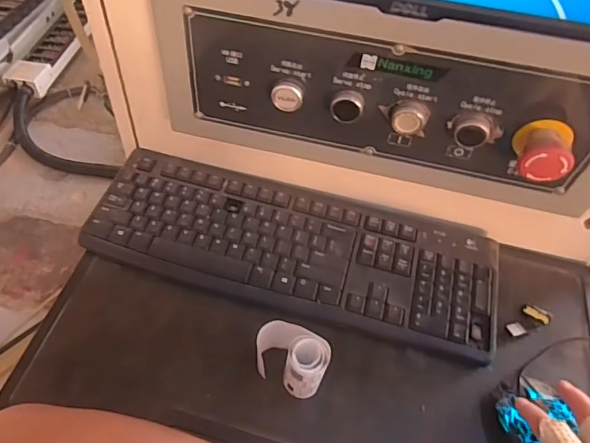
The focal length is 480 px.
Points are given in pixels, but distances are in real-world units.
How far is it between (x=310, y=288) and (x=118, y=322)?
0.195 metres

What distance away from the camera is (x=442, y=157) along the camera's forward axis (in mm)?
466

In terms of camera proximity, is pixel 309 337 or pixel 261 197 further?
pixel 261 197

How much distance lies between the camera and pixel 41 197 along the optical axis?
71.56 inches

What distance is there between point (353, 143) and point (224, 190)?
6.43 inches

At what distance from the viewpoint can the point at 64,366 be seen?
43.0 cm

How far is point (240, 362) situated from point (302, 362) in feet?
0.254

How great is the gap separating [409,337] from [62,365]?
330mm

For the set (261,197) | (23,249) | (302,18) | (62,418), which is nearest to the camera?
(62,418)

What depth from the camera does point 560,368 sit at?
1.596 feet

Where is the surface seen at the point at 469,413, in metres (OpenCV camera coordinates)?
(0.159, 0.175, 0.452)

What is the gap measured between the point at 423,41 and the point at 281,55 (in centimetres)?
11.8

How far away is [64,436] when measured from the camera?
0.335 meters

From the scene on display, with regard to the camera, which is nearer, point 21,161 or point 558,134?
point 558,134

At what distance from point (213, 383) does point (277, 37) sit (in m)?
0.314

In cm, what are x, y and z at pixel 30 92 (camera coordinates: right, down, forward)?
(-116.5, -56.8, 203.1)

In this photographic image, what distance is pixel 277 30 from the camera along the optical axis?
401 millimetres

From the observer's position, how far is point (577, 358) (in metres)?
0.496

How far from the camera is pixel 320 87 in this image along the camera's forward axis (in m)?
0.434

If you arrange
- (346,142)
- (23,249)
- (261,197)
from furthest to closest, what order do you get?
1. (23,249)
2. (261,197)
3. (346,142)

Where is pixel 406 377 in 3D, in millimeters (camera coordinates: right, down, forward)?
(106, 148, 466)

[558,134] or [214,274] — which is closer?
[558,134]

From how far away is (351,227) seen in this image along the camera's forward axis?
53.7cm
